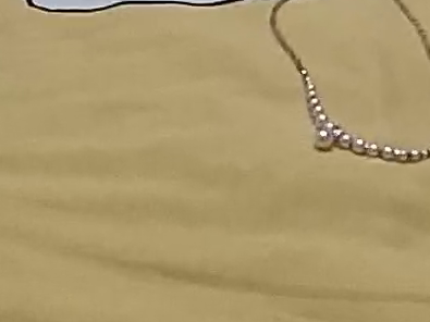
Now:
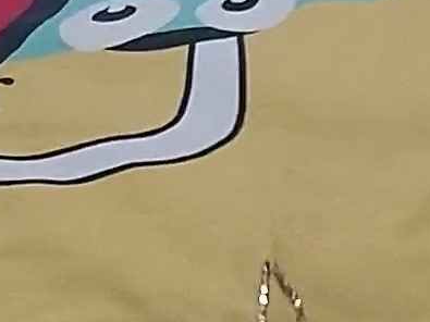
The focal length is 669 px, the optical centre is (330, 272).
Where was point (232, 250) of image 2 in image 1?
[344, 53]
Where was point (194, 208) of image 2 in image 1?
[313, 24]
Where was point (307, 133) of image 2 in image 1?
out of view
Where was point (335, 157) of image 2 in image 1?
out of view
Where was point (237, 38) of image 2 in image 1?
out of view
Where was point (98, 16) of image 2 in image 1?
out of view
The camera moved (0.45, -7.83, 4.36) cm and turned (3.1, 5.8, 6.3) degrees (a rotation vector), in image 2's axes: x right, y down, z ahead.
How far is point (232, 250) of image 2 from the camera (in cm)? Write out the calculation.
Match in image 1: (344, 53)
Lens distortion: too large to triangulate
Estimated depth ≈ 27.2 cm
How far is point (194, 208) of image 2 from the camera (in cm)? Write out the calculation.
Match in image 1: (313, 24)
Lens distortion: too large to triangulate
Estimated depth ≈ 29.0 cm
